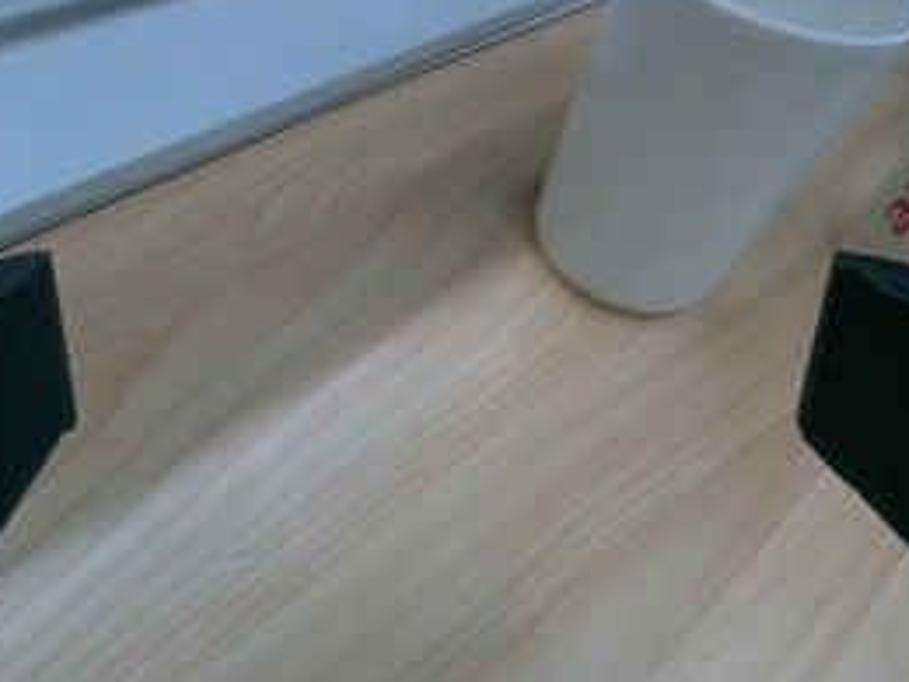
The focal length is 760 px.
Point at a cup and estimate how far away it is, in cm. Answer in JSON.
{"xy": [707, 64], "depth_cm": 17.8}
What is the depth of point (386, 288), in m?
0.236
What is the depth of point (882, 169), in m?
0.329
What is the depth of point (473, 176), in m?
0.279
